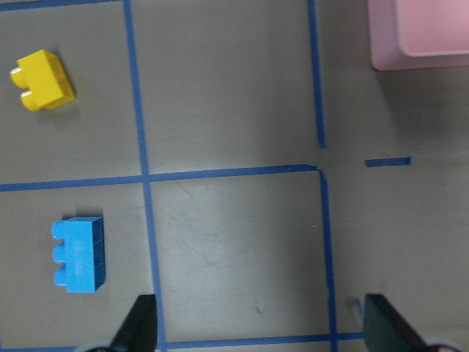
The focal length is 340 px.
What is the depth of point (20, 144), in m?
0.467
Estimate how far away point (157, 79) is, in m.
0.452
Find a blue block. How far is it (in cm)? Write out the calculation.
Location: (82, 273)
Opposite edges: (76, 217), (79, 292)
Span in the image = √((79 − 76)² + (292 − 217)²) = 75 px
True span ≈ 10.0 cm
Depth = focal length × true span / span in the image = 340 × 10.0 / 75 = 45.3 cm
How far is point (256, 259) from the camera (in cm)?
47.7
